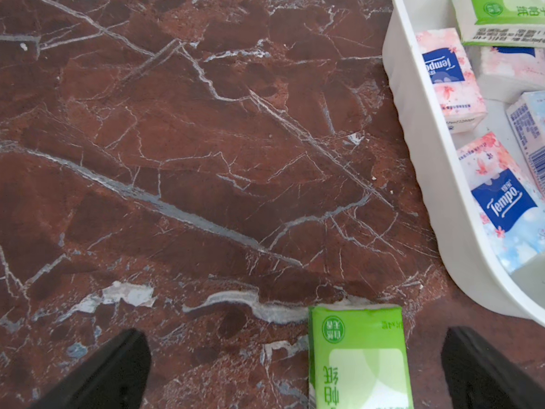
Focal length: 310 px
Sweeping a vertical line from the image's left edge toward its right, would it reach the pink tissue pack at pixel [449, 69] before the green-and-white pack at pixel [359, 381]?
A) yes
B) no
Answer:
B
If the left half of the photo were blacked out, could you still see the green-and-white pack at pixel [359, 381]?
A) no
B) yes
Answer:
B
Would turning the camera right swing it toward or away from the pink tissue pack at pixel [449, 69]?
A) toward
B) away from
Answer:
A
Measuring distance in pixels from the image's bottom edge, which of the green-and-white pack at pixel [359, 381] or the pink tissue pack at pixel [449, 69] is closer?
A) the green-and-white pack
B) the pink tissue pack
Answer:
A
